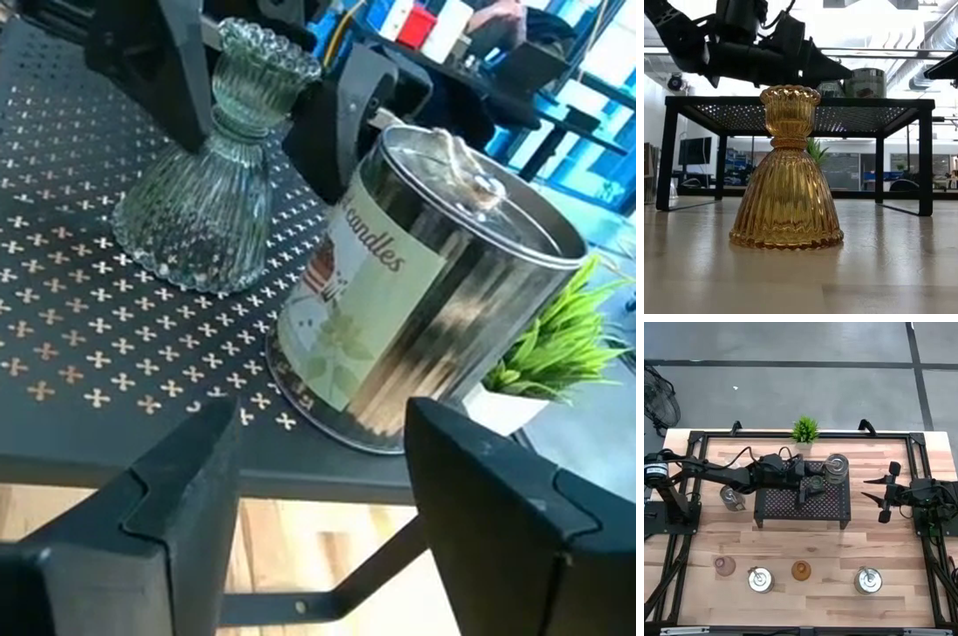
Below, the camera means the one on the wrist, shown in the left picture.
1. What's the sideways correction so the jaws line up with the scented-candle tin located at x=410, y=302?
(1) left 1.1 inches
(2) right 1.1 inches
2
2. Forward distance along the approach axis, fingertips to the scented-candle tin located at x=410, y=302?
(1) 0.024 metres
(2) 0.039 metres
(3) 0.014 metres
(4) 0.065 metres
4
